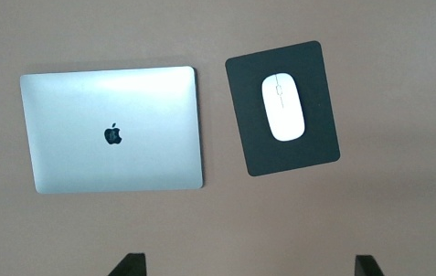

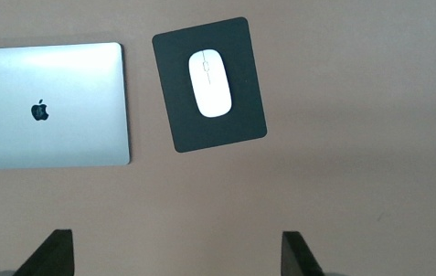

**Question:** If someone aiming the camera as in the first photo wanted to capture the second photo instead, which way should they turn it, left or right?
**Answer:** Right

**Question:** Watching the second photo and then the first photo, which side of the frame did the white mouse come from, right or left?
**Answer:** Left

